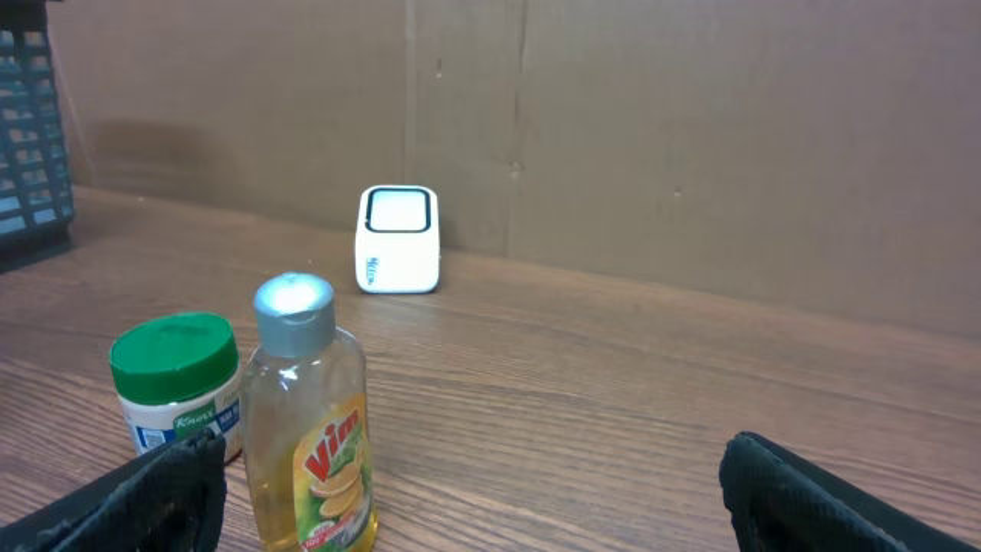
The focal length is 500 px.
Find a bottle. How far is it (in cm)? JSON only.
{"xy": [308, 451], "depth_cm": 21.8}
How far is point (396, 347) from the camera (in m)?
0.455
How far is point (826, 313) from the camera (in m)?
0.565
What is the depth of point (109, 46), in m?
0.732
